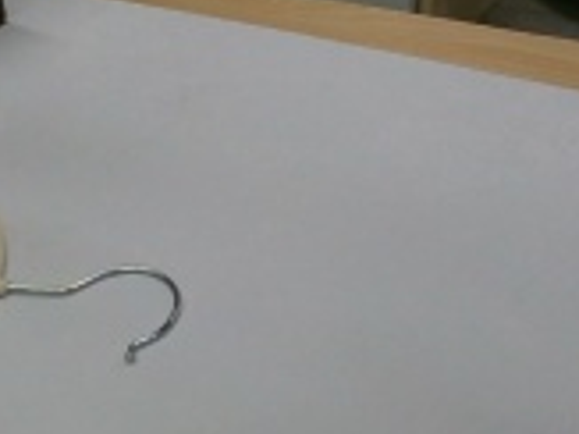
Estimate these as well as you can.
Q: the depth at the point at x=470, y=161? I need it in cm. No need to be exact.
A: 38 cm
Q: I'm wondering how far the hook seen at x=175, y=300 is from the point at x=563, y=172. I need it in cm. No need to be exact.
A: 19 cm
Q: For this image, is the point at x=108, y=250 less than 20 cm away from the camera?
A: No
